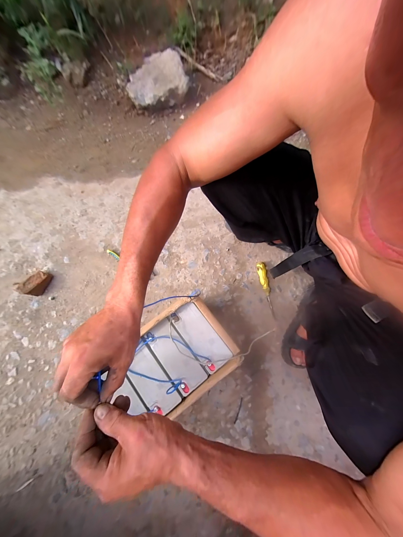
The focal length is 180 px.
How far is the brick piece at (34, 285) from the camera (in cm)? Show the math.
Edges: (19, 293), (51, 273)
Real size across the view ~ 13.3 cm
Size in pixels = sqrt((51 - 19)**2 + (293 - 273)**2) = 38 px
Depth = focal length * real size / size in pixels = 180 * 13.3 / 38 = 63.0 cm
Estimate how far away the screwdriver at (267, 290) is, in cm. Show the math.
Edges: (260, 262), (274, 319)
Real size across the view ~ 21.0 cm
Size in pixels = sqrt((274 - 260)**2 + (319 - 262)**2) = 59 px
Depth = focal length * real size / size in pixels = 180 * 21.0 / 59 = 64.1 cm
